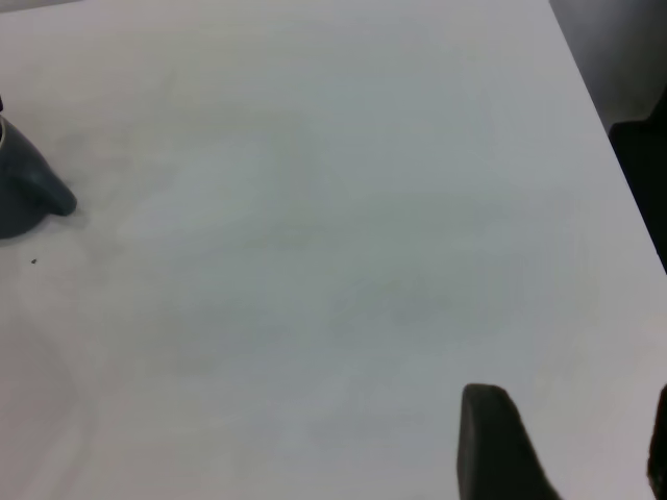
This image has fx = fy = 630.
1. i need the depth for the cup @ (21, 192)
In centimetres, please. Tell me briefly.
From the lens, the cup @ (21, 192) is about 52.1 centimetres away.
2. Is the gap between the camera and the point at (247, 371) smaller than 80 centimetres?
Yes
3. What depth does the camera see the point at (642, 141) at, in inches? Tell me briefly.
In this image, the depth of the point at (642, 141) is roughly 36.1 inches.
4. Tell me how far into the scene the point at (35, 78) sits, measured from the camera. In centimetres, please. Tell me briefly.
The point at (35, 78) is at a depth of 66.0 centimetres.
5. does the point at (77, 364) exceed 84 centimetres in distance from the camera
No
